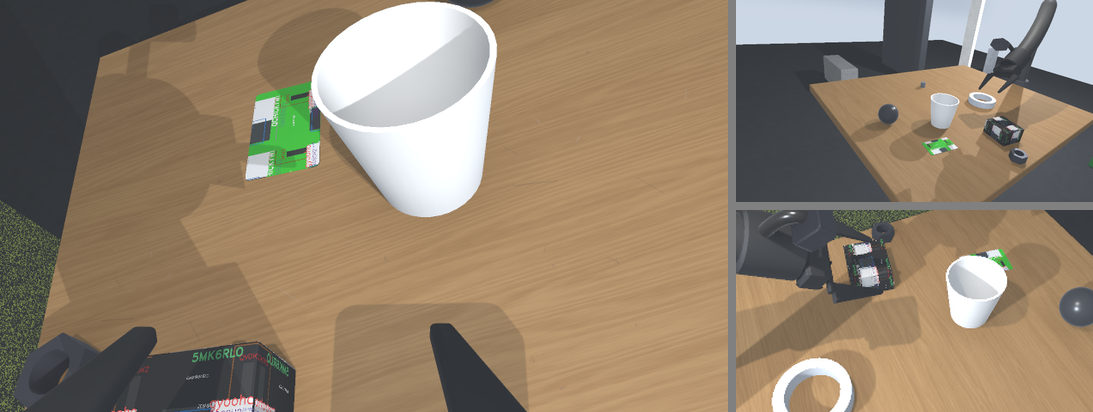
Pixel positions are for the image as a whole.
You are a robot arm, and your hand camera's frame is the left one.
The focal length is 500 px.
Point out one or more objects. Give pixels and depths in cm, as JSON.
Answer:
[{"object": "cup", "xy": [410, 87], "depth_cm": 29.0}, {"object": "card", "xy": [284, 132], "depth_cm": 35.8}, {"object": "nut", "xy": [51, 366], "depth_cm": 28.6}]

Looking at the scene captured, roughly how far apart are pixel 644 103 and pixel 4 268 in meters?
0.69

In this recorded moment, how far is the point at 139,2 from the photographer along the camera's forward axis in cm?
216.6

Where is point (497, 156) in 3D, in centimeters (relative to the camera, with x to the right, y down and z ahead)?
(8.0, -2.9, 29.6)

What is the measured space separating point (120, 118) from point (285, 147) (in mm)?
174

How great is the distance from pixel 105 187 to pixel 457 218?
0.885 feet

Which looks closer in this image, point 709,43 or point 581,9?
point 709,43

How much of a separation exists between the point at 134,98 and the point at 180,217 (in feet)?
0.53

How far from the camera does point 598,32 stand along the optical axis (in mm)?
330

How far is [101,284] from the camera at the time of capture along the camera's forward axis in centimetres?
32.6

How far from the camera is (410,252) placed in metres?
0.28

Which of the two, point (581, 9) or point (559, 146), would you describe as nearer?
point (559, 146)

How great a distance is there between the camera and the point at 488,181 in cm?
28.8

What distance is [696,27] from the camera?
310mm

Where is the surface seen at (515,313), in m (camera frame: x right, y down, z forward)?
(0.073, 0.052, 0.241)

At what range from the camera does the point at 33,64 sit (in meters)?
2.12

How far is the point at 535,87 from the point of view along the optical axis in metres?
0.32

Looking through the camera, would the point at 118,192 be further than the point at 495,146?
Yes
